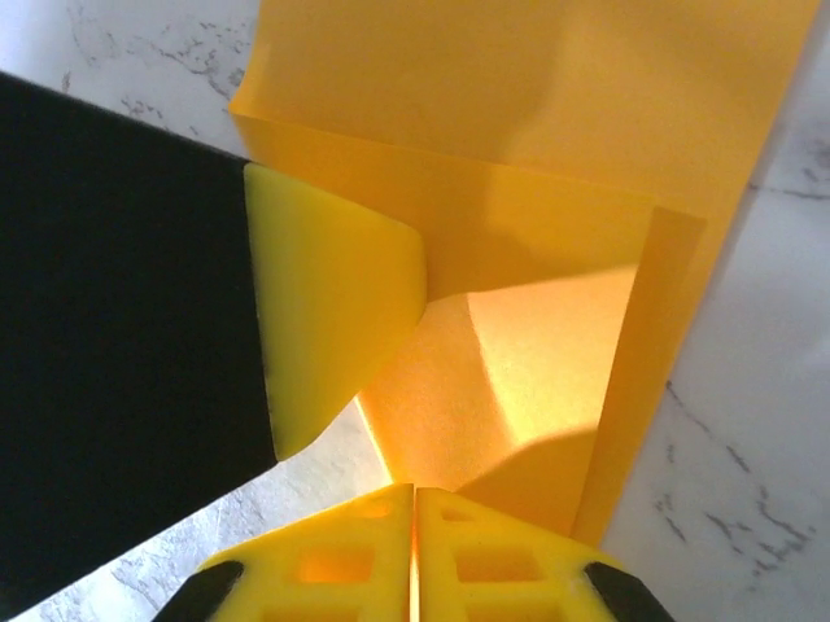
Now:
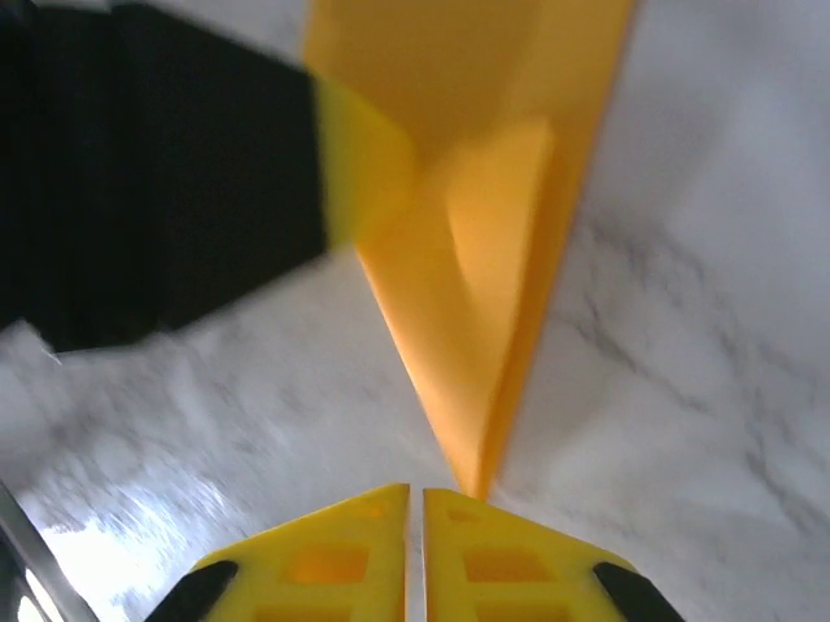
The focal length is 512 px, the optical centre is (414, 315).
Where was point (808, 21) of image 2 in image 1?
out of view
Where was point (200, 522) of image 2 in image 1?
out of view
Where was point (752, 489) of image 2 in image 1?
out of view
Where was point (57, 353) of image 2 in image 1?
moved
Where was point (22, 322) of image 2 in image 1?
moved
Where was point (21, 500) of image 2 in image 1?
out of view
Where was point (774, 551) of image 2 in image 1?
out of view
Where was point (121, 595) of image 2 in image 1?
out of view
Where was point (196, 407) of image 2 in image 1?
hidden
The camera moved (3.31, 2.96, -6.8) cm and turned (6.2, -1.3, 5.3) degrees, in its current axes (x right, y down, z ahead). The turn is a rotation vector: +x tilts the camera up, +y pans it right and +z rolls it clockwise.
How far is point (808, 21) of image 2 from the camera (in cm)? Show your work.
Same point in image 1: out of view, so can't triangulate
Estimated depth ~ 9.2 cm
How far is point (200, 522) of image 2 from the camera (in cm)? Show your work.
Same point in image 1: out of view, so can't triangulate
Estimated depth ~ 19.9 cm
